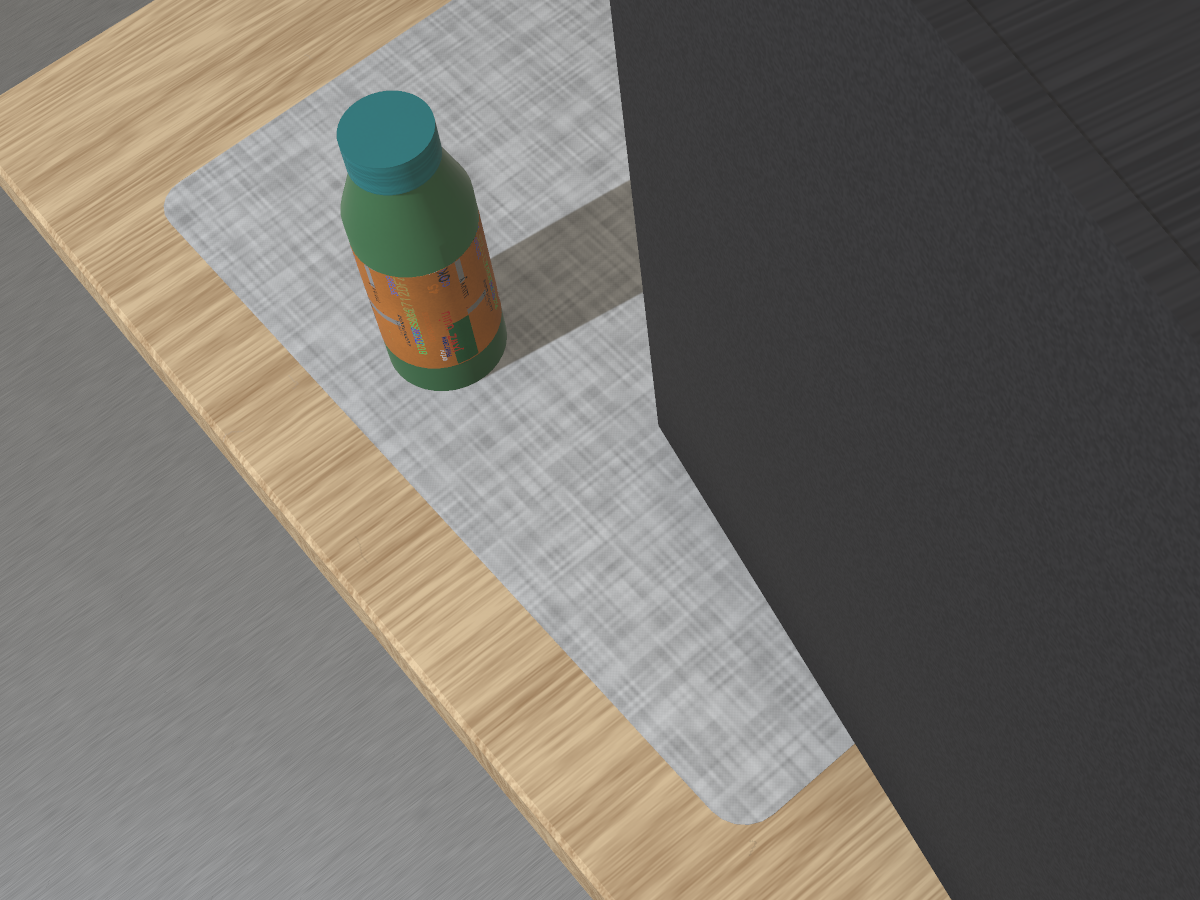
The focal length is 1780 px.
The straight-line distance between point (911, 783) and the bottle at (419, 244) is 21.9 centimeters.
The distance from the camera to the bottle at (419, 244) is 55.3 centimeters.
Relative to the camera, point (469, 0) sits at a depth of 71.6 centimeters.
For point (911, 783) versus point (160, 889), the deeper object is point (160, 889).
